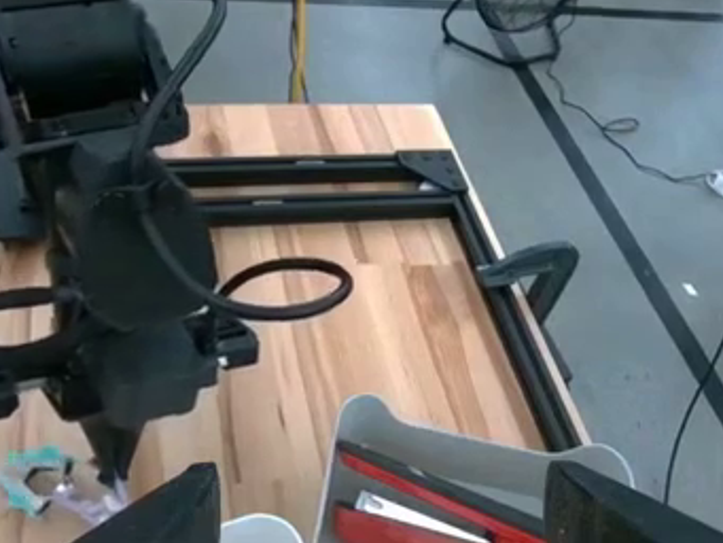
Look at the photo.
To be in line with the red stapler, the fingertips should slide 45 millimetres right.
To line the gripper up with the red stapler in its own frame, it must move 191 millimetres down.
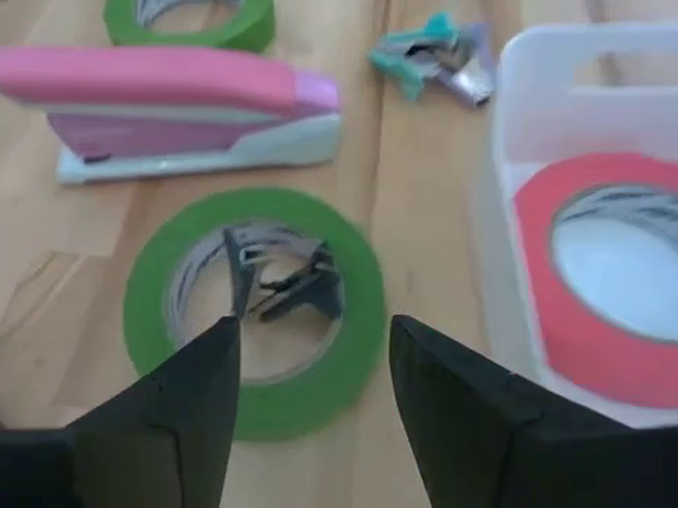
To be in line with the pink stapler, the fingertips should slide 69 millimetres left.
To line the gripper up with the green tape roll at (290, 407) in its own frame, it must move 64 millimetres down.
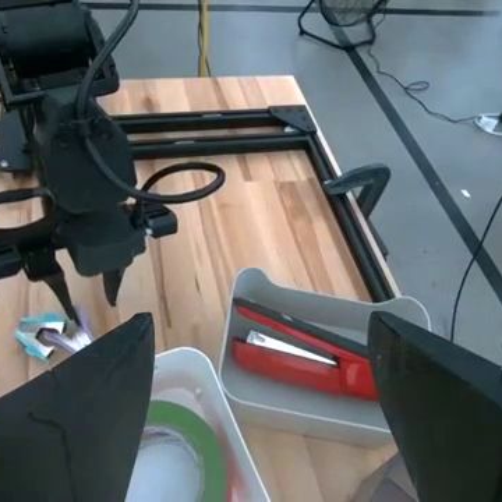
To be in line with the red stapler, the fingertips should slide 64 millimetres right.
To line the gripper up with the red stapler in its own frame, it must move 194 millimetres down.
